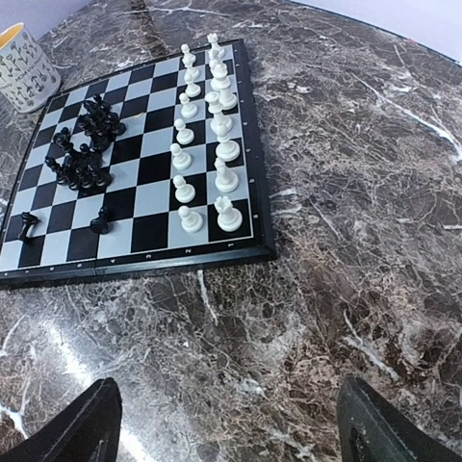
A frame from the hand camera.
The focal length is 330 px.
Teleop check — nudging the hand 300 millimetres forward, would it still be short of the black pawn at (98, 225)?
No.

How far are the tips of the gripper jaws from the board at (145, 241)? A rough figure will do.
175 millimetres.

Gripper needs to go left or right to reach the black pawn at (98, 225)?
Left.

